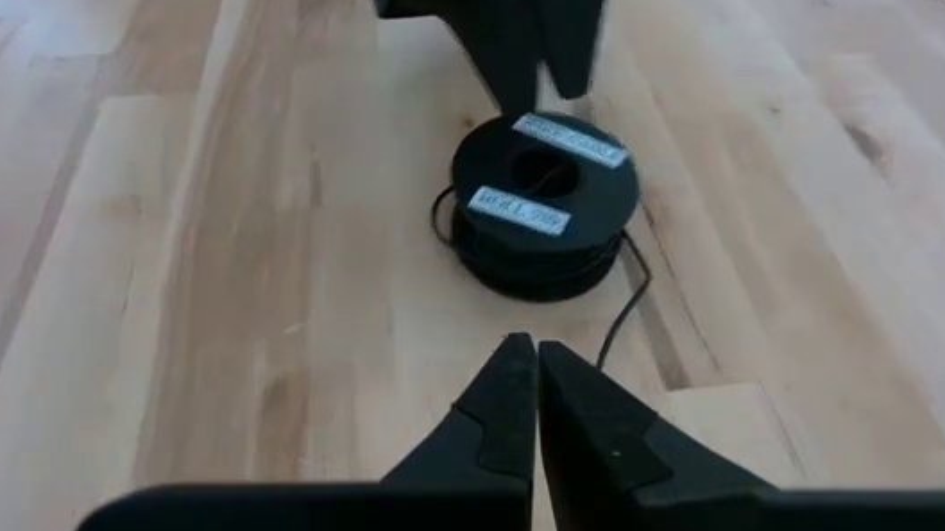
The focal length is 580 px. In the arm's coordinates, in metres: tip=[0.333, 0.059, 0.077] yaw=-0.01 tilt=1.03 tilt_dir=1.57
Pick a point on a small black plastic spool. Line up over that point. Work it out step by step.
Small black plastic spool: pixel (537, 267)
Spot straight below the gripper: (520, 496)
Gap right in the image ≈ 0.007 m
Gap up in the image ≈ 0.068 m
Image right, in the arm's axes = (cos(yaw), sin(yaw)) = (cos(-0.01), sin(-0.01)) = (1.000, -0.010)
Image up, in the arm's axes = (-sin(yaw), cos(yaw)) = (0.010, 1.000)
Move = gap right × image right + gap up × image up = 0.007 × (1.000, -0.010) + 0.068 × (0.010, 1.000) = (0.008, 0.068) m
Goal = tip + move = (0.333, 0.059) + (0.008, 0.068) = (0.341, 0.127) m
Length of the move = √(0.008² + 0.068²) = 0.068 m
Lined up before the move (within 0.02 m)? 0.068 ≥ 0.02, so no
